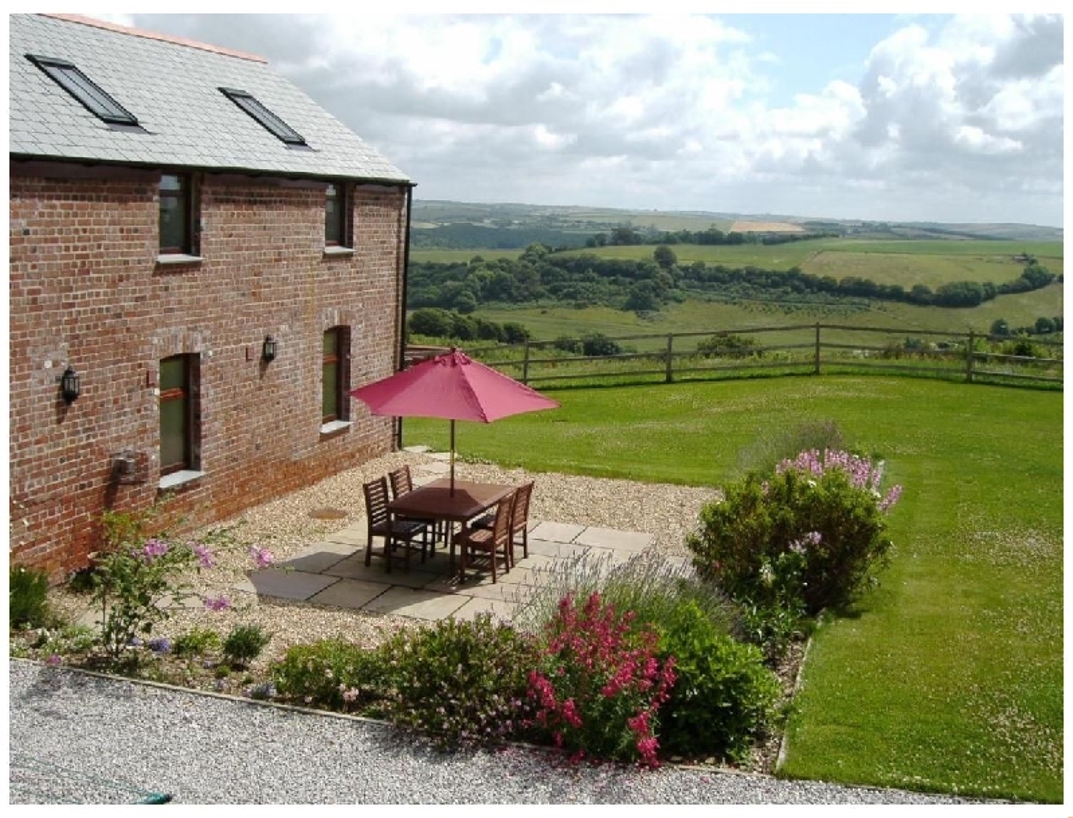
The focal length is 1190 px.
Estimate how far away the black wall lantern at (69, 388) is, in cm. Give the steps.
Edges: (69, 366), (69, 404)
Actual span ≈ 36.6 cm
Span in the image = 404 - 366 = 38 px
Distance from the camera = focal length · actual span / span in the image = 1190 · 36.6 / 38 = 1146.2 cm
